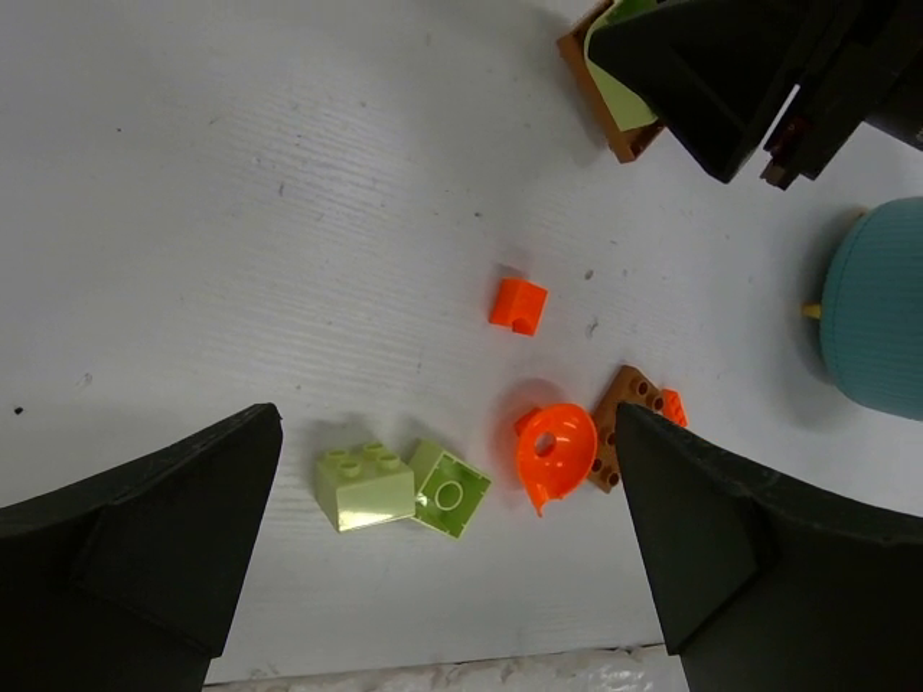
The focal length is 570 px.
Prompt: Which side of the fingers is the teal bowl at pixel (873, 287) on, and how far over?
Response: The lateral offset of the teal bowl at pixel (873, 287) from the gripper fingertips is 24.4 centimetres to the right.

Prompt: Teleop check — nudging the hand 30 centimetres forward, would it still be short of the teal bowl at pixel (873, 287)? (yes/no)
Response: No

